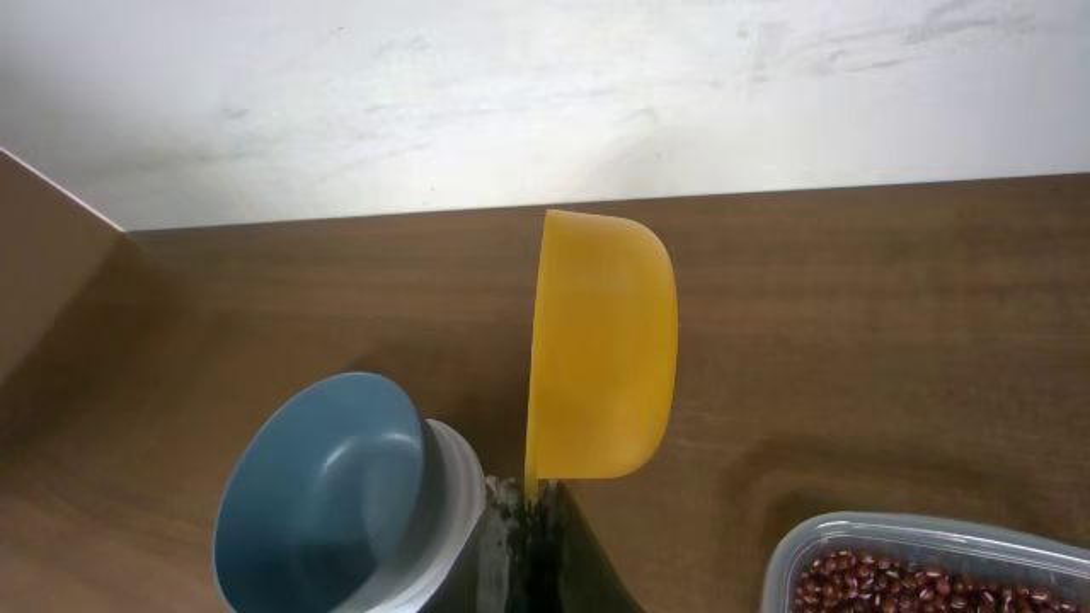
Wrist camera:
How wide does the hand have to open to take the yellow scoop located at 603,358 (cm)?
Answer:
2.7 centimeters
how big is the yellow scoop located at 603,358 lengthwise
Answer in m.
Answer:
About 0.050 meters.
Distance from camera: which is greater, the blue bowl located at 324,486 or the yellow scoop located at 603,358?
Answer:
The blue bowl, I'd say.
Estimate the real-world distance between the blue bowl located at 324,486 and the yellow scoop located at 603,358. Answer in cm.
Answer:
Roughly 40.5 centimeters.
